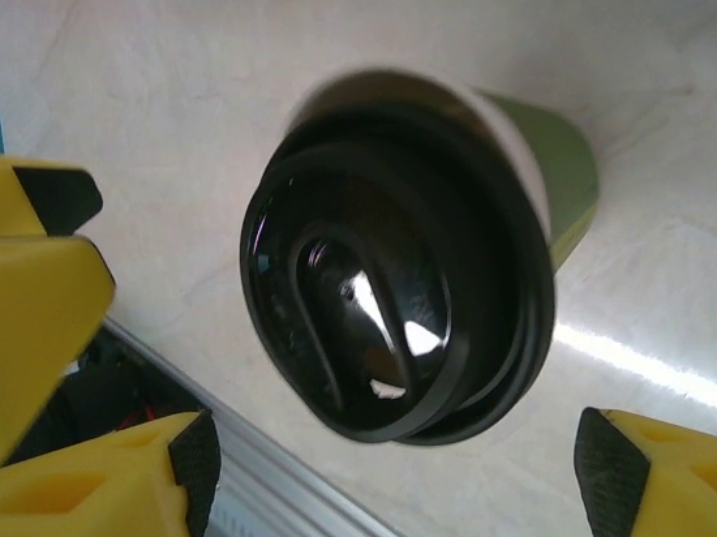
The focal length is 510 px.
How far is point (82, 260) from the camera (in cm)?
10.0
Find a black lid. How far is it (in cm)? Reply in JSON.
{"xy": [398, 274], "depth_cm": 11.0}
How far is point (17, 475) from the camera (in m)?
0.07
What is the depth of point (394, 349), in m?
0.12
